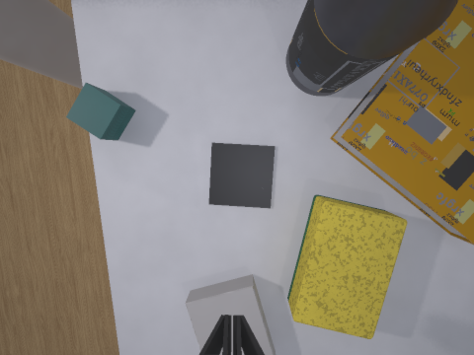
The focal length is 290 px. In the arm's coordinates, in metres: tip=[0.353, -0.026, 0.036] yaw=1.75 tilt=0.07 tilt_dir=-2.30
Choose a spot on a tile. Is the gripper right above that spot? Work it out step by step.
Tile: at (241, 175)
Going straight down, the gripper lands at: (238, 249)
Error right in the image: about 0.002 m
Error up in the image: about 0.066 m
Image right, in the arm's axes = (cos(yaw), sin(yaw)) = (cos(1.75), sin(1.75)) = (-0.178, 0.984)
Image up, in the arm's axes = (-sin(yaw), cos(yaw)) = (-0.984, -0.178)
Move = error right * image right + error up * image up = 0.002 * (-0.178, 0.984) + 0.066 * (-0.984, -0.178) = (-0.065, -0.010) m
New position = tip + move = (0.353, -0.026) + (-0.065, -0.010) = (0.288, -0.036) m
Length of the move = sqrt((-0.065)^2 + (-0.010)^2) = 0.066 m
Lined up (within 0.02 m)? 0.066 >= 0.02, so no
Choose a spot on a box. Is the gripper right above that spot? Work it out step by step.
Box: at (230, 303)
Going straight down, the gripper lands at: (238, 249)
Error right in the image: about -0.005 m
Error up in the image: about -0.036 m
Image right, in the arm's axes = (cos(yaw), sin(yaw)) = (cos(1.75), sin(1.75)) = (-0.178, 0.984)
Image up, in the arm's axes = (-sin(yaw), cos(yaw)) = (-0.984, -0.178)
Move = error right * image right + error up * image up = -0.005 * (-0.178, 0.984) + (-0.036) * (-0.984, -0.178) = (0.036, 0.001) m
New position = tip + move = (0.353, -0.026) + (0.036, 0.001) = (0.389, -0.025) m
Length of the move = sqrt(0.036^2 + 0.001^2) = 0.036 m
Lined up (within 0.02 m)? 0.036 >= 0.02, so no
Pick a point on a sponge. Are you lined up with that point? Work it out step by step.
Sponge: at (345, 266)
Going straight down, the gripper lands at: (238, 249)
Error right in the image: about 0.080 m
Error up in the image: about 0.002 m
Image right, in the arm's axes = (cos(yaw), sin(yaw)) = (cos(1.75), sin(1.75)) = (-0.178, 0.984)
Image up, in the arm's axes = (-sin(yaw), cos(yaw)) = (-0.984, -0.178)
Move = error right * image right + error up * image up = 0.080 * (-0.178, 0.984) + 0.002 * (-0.984, -0.178) = (-0.016, 0.078) m
New position = tip + move = (0.353, -0.026) + (-0.016, 0.078) = (0.337, 0.052) m
Length of the move = sqrt((-0.016)^2 + 0.078^2) = 0.080 m
Lined up (within 0.02 m)? 0.080 >= 0.02, so no
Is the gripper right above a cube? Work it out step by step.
Cube: at (101, 112)
Going straight down, the gripper lands at: (238, 249)
Error right in the image: about -0.102 m
Error up in the image: about 0.112 m
Image right, in the arm's axes = (cos(yaw), sin(yaw)) = (cos(1.75), sin(1.75)) = (-0.178, 0.984)
Image up, in the arm's axes = (-sin(yaw), cos(yaw)) = (-0.984, -0.178)
Move = error right * image right + error up * image up = -0.102 * (-0.178, 0.984) + 0.112 * (-0.984, -0.178) = (-0.092, -0.120) m
New position = tip + move = (0.353, -0.026) + (-0.092, -0.120) = (0.261, -0.146) m
Length of the move = sqrt((-0.092)^2 + (-0.120)^2) = 0.151 m
Lined up (within 0.02 m)? 0.151 >= 0.02, so no
